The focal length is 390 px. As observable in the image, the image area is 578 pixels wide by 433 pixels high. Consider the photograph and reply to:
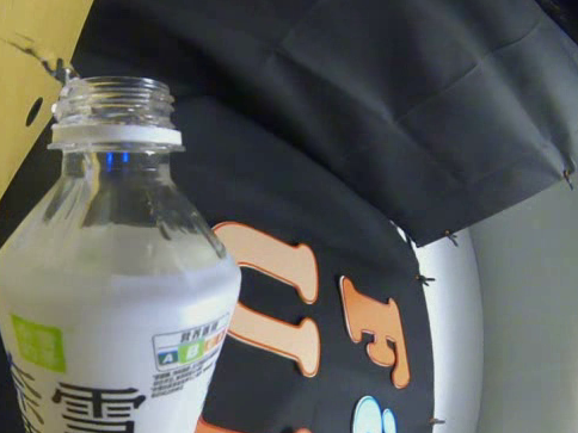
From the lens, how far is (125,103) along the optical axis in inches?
2.73

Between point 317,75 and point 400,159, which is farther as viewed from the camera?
point 400,159

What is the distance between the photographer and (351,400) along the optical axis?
730 mm

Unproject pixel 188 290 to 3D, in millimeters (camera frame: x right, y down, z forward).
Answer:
(-17, 14, 62)

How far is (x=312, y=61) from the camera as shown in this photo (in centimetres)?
86.1

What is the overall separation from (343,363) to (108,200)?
789mm

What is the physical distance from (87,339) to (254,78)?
0.858m

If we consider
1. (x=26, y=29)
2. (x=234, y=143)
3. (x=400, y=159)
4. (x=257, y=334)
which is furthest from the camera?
(x=400, y=159)

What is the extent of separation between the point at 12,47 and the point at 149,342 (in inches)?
15.51

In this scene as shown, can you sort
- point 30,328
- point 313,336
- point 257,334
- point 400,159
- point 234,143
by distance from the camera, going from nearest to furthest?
point 30,328, point 257,334, point 313,336, point 234,143, point 400,159

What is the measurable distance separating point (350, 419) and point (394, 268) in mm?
588

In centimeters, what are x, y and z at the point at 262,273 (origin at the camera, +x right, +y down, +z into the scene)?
(-5.0, 12.0, 71.1)

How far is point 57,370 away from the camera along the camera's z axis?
0.173 feet

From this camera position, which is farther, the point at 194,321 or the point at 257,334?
the point at 257,334

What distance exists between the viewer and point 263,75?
2.712 ft

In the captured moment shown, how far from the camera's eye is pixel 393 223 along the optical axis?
1358 mm

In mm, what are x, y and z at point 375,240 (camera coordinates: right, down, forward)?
(273, 69, 1167)

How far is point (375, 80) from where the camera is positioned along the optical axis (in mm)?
947

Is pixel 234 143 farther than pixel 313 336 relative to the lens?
Yes

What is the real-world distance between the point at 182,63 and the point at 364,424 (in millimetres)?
948

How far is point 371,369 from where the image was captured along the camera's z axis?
837 mm

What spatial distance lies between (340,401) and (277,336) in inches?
8.96

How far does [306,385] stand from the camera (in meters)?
0.646
